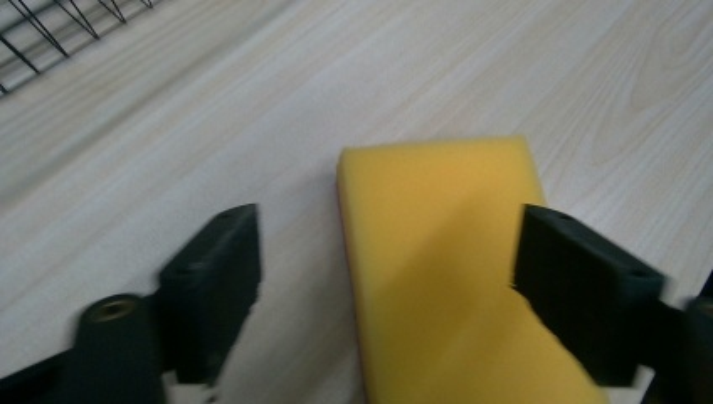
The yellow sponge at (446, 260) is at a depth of 12 centimetres.
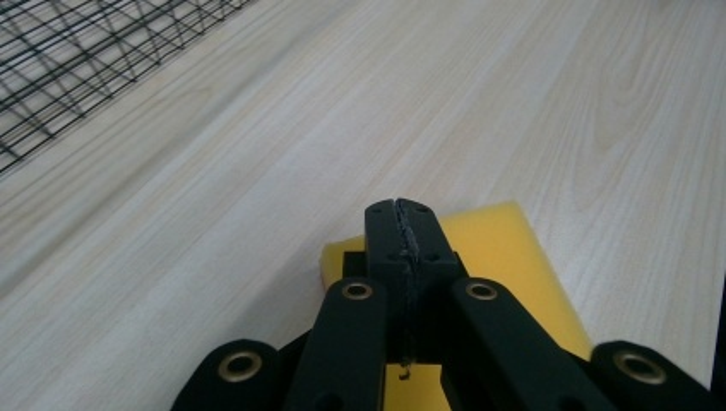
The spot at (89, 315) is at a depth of 12 centimetres.
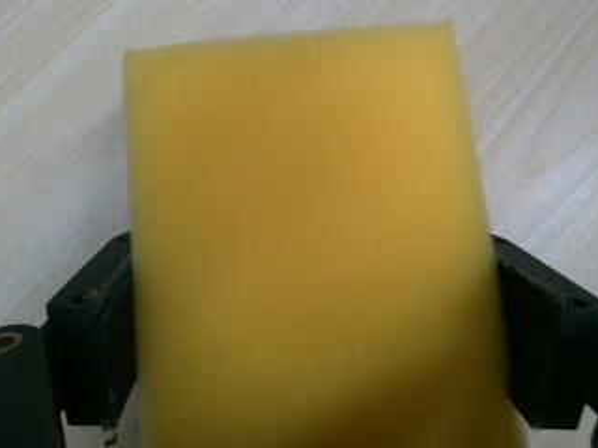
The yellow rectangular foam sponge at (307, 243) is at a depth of 7 centimetres.
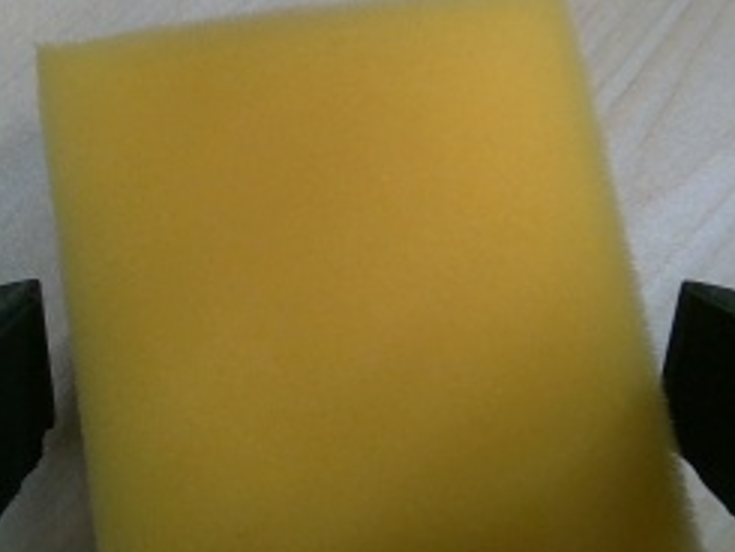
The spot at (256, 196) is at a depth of 8 centimetres.
